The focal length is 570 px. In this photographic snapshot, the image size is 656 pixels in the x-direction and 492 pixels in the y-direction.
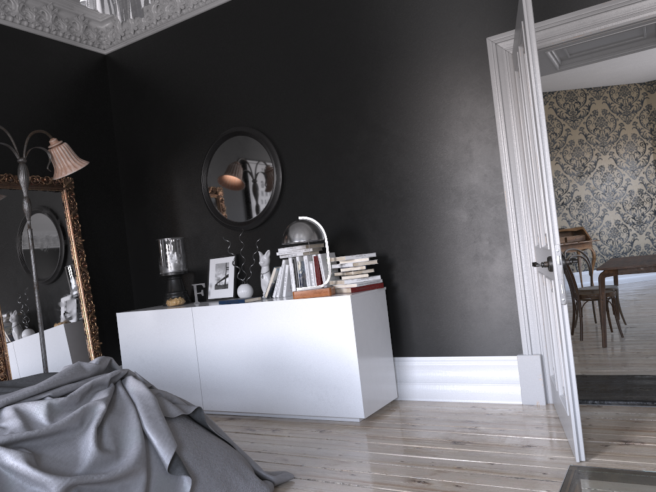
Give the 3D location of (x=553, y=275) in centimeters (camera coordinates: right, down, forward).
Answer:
(114, 9, 286)

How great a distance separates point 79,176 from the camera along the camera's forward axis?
5.51m

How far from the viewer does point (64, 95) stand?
545 cm

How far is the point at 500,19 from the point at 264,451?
3251 millimetres

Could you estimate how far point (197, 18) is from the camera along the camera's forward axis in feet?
17.2

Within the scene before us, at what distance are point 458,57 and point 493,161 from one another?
79 centimetres

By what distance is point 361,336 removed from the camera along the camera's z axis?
12.9ft

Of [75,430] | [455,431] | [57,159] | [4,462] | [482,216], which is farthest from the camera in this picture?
[57,159]

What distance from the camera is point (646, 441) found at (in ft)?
9.77

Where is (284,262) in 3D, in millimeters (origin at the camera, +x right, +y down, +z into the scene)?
(-346, 39, 4474)

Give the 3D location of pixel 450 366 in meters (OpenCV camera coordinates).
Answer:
(0.90, 0.80, 4.17)

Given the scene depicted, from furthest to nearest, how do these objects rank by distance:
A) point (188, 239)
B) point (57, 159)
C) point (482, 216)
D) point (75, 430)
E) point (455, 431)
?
1. point (188, 239)
2. point (57, 159)
3. point (482, 216)
4. point (455, 431)
5. point (75, 430)

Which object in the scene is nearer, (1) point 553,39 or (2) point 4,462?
(2) point 4,462

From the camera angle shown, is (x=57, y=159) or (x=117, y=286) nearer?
(x=57, y=159)

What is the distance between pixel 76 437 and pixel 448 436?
2.10 m

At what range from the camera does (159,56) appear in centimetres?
552

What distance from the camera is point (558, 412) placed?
11.5ft

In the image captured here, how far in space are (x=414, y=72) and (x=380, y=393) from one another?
7.75 ft

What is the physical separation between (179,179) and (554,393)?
3.79m

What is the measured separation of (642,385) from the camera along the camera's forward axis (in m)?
3.91

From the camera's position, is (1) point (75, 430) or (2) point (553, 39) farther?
(2) point (553, 39)

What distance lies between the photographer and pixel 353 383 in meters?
3.86

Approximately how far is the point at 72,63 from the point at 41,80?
0.43 metres
